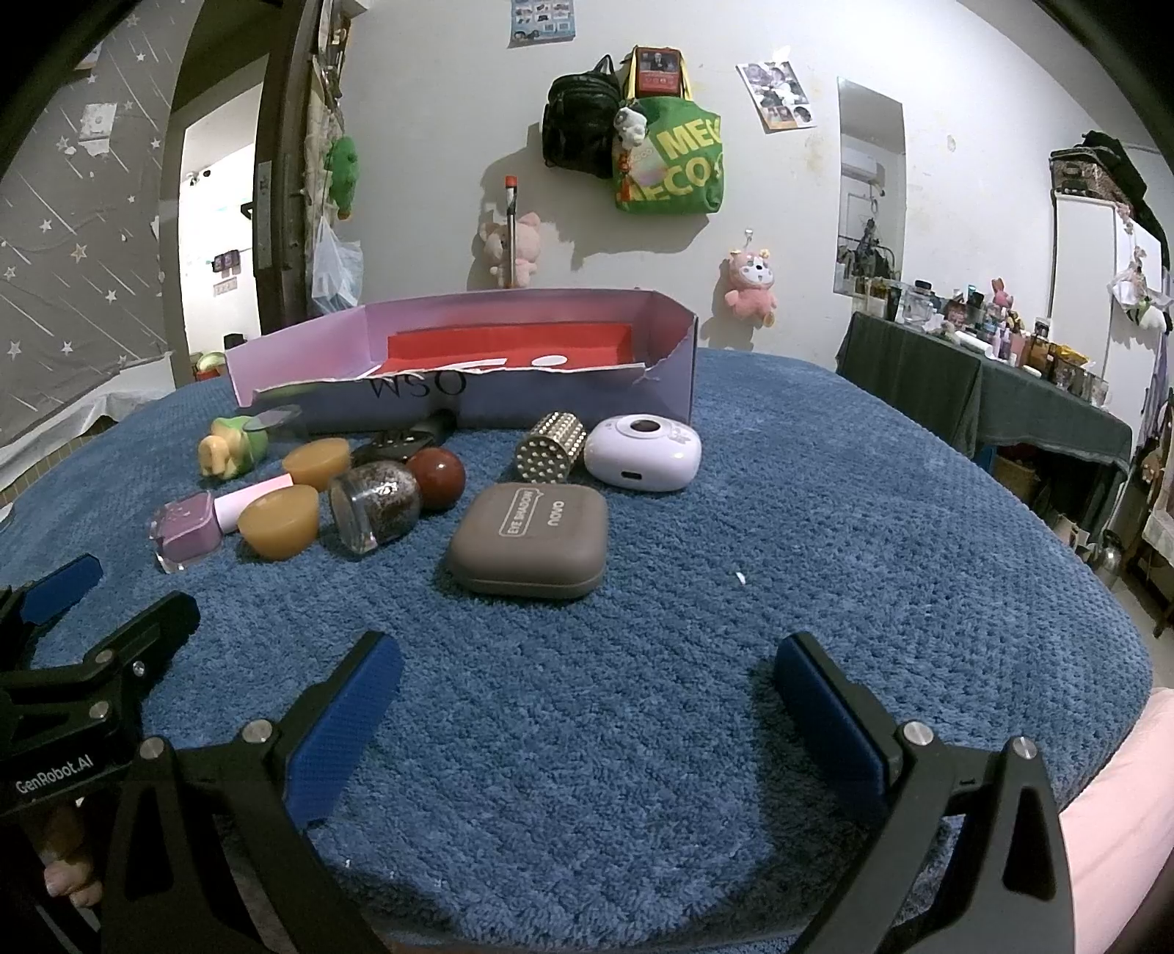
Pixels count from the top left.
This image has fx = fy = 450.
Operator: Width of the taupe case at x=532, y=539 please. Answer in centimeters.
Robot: 4.7 cm
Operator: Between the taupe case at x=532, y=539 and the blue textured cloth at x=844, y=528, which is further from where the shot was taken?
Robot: The blue textured cloth
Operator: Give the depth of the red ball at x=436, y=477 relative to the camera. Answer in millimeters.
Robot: 166 mm
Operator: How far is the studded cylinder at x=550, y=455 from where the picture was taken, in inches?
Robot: 7.5 in
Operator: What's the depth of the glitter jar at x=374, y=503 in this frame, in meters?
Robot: 0.146 m
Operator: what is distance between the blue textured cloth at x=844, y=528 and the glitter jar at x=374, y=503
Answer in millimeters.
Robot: 184 mm
